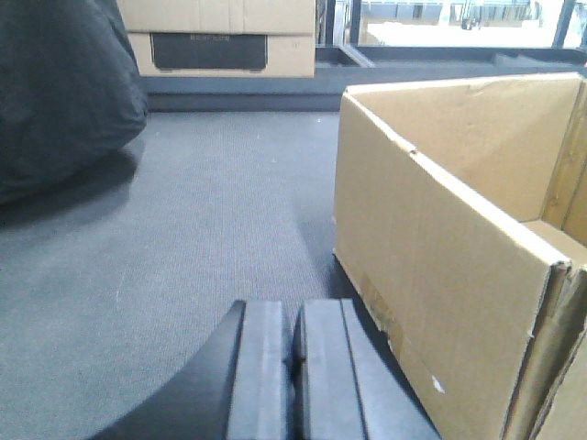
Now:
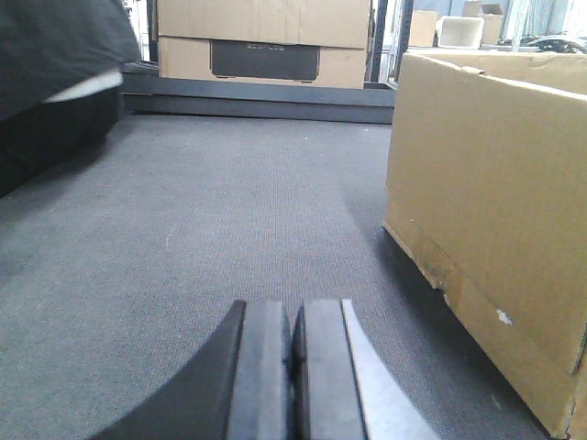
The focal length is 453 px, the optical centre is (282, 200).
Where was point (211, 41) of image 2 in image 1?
[151, 34]
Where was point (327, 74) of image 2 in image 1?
[277, 62]
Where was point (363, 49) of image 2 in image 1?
[312, 35]
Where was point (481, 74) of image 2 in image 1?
[411, 154]
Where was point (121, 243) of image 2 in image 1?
[70, 302]
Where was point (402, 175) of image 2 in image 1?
[346, 214]
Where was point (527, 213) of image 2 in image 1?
[454, 305]
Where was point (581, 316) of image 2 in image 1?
[499, 415]
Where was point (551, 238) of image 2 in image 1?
[474, 337]
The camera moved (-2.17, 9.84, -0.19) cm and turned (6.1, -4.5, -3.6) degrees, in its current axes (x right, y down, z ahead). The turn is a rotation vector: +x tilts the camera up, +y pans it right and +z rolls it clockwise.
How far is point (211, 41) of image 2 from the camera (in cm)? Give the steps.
In image 1: (151, 34)
Lens distortion: small
Corrected for the turn = (151, 34) rotated by (-6.1, 4.5, 3.6) degrees = (201, 83)
Parallax in y = 83 - 41 = 42 px
Pixels from centre = 83 - 200 = -117 px
Depth = (focal length · move down - pixels from centre · move ahead) / parallax = (453 · 9.84 - (-117) · (-0.19)) / 42 = (4457.52 - 22.23) / 42 = 4435.29 / 42 = 105.6 cm
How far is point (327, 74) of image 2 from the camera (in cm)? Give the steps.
In image 1: (277, 62)
Lens distortion: small
Corrected for the turn = (277, 62) rotated by (-6.1, 4.5, 3.6) degrees = (319, 114)
Parallax in y = 114 - 74 = 40 px
Pixels from centre = 114 - 200 = -86 px
Depth = (focal length · move down - pixels from centre · move ahead) / parallax = (453 · 9.84 - (-86) · (-0.19)) / 40 = (4457.52 - 16.34) / 40 = 4441.18 / 40 = 111.0 cm
